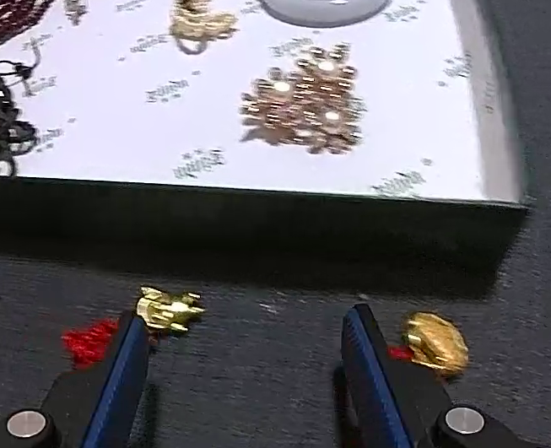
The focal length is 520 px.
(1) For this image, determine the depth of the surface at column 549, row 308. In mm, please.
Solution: 141 mm
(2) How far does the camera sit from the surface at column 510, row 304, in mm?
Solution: 143 mm
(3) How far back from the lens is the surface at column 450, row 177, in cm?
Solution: 17.1 cm
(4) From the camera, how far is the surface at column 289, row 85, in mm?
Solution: 181 mm
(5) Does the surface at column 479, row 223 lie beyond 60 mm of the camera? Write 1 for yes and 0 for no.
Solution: 1
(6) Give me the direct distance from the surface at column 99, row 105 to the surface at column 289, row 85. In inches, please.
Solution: 3.5 in
